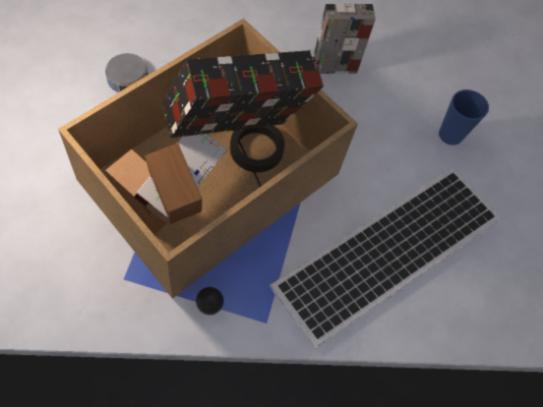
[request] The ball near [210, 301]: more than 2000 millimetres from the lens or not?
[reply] No
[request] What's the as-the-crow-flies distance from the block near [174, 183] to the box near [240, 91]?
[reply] 168 millimetres
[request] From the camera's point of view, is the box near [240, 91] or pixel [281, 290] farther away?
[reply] Pixel [281, 290]
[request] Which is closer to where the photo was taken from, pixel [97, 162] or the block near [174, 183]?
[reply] The block near [174, 183]
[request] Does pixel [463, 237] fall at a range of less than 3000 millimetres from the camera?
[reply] Yes
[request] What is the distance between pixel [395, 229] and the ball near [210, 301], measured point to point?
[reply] 367 millimetres
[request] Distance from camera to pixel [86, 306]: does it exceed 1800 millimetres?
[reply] No
